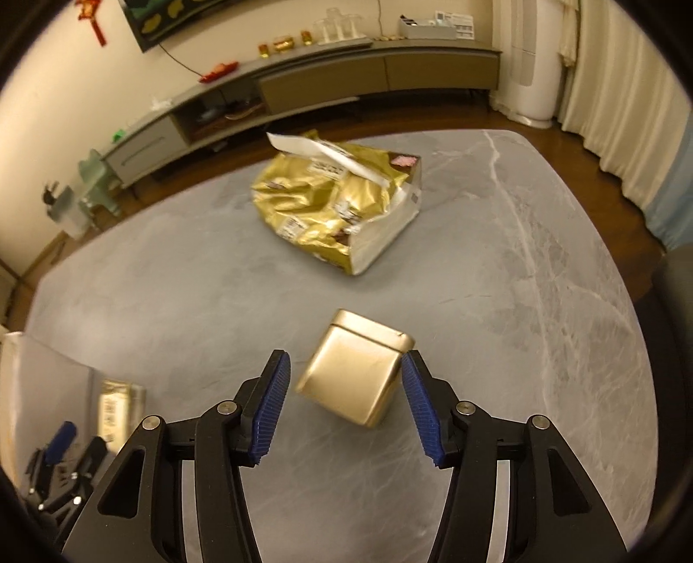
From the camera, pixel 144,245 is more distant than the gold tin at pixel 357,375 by 17.5 centimeters.
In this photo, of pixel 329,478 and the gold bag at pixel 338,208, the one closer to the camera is pixel 329,478.
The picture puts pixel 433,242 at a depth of 21.1 centimeters.
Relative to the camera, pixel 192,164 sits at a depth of 137.2 centimeters.
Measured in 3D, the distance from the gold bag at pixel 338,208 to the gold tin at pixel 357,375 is 12.4 centimeters.
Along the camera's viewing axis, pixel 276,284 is 22.0 centimeters out.
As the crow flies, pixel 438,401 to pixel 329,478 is 11.3 centimeters.
